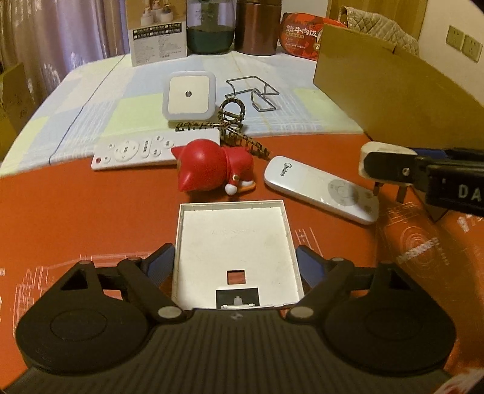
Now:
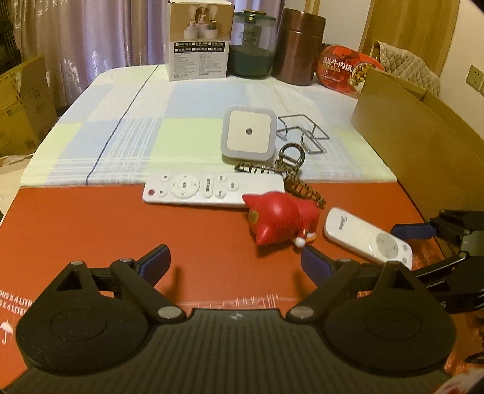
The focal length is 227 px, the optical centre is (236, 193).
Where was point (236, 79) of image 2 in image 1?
[196, 56]
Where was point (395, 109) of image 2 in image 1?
[352, 59]
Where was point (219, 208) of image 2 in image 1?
[157, 166]
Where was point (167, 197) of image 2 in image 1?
[111, 162]
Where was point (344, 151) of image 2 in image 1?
[301, 108]
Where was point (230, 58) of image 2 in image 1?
[188, 38]
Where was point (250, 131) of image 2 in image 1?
[189, 93]
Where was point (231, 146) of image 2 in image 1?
[171, 110]
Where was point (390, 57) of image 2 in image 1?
[359, 21]
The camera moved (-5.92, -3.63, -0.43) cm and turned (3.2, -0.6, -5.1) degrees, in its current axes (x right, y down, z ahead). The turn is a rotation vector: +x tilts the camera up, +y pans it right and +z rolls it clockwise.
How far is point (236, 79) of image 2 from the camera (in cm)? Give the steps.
Match in image 1: (196, 56)
Lens distortion: too large to triangulate
Depth ≈ 47.3 cm
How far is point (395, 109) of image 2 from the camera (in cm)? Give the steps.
Match in image 1: (352, 59)
Lens distortion: too large to triangulate
Depth ≈ 27.5 cm
